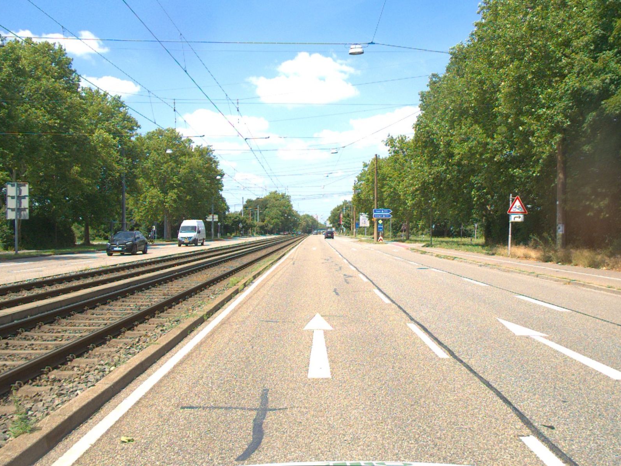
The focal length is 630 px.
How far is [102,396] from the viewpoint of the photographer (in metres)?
5.50

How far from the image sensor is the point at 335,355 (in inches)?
308

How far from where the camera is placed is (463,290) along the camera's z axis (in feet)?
56.0

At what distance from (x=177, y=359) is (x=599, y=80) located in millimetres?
18596

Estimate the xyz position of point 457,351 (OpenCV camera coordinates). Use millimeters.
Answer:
(1935, 1483, 8178)

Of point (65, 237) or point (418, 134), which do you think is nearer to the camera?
point (418, 134)

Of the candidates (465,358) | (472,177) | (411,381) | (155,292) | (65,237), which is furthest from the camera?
(65,237)

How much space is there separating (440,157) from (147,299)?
41008 millimetres

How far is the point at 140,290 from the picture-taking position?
15.8m

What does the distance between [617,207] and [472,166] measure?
16.9 m

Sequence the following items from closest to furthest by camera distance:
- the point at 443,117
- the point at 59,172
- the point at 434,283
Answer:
the point at 434,283 → the point at 443,117 → the point at 59,172

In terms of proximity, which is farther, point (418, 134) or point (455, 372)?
point (418, 134)

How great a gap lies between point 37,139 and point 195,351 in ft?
151

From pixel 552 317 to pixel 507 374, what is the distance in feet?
18.0

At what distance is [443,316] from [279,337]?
3850mm

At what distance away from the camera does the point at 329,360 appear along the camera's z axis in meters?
7.54

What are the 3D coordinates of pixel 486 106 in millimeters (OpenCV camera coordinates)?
(10934, -7463, 38650)

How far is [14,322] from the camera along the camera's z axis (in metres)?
10.6

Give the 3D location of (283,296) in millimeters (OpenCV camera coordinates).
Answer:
(-639, 1429, 14797)

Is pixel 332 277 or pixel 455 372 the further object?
pixel 332 277

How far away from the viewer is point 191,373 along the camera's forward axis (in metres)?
6.83

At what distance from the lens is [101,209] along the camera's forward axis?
7216 cm

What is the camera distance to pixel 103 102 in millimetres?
80362
